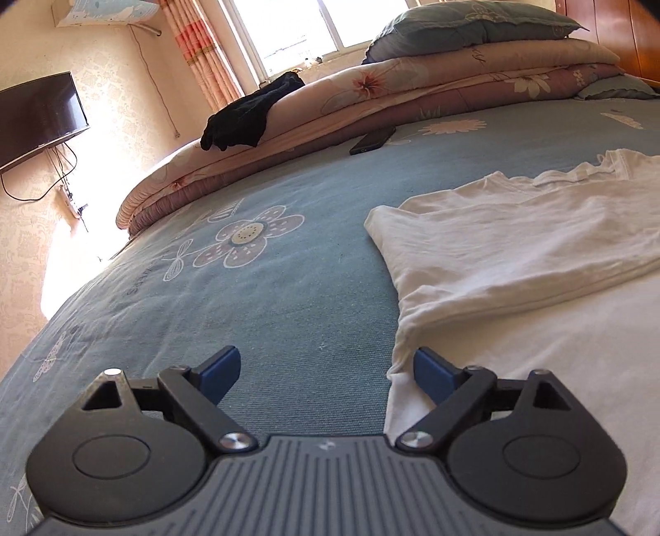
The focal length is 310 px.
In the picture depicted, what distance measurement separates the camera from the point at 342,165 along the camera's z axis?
1.773ft

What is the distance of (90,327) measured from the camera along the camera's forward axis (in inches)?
15.68

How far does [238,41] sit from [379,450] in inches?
107.72

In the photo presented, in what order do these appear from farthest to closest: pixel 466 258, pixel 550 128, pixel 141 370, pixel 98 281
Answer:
1. pixel 98 281
2. pixel 550 128
3. pixel 141 370
4. pixel 466 258

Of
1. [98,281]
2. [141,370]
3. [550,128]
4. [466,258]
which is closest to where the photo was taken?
[466,258]

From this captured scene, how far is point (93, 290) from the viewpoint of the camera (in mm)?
598

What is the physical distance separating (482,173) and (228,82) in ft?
7.63

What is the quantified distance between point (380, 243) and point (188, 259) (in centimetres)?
31.8

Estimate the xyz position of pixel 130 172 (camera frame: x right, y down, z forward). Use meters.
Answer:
(-1.249, -0.675, 1.591)

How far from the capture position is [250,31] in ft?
6.09

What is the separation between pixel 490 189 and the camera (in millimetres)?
283

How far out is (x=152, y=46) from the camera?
1745 mm

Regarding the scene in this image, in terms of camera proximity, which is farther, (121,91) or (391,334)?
(121,91)

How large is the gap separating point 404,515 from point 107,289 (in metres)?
0.69

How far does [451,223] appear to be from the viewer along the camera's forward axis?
0.825 feet

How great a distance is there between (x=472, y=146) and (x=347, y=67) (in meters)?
2.04

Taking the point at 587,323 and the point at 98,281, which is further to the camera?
the point at 98,281

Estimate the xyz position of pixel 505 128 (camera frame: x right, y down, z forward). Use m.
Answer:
(0.336, -0.281, 0.455)

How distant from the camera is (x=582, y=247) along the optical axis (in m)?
0.17

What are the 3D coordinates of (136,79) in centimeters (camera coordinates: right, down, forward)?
(-143.9, -150.8, 162.9)

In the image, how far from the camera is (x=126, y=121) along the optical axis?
1561mm

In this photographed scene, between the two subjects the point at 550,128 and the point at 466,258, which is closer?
the point at 466,258

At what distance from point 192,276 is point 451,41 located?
0.81m
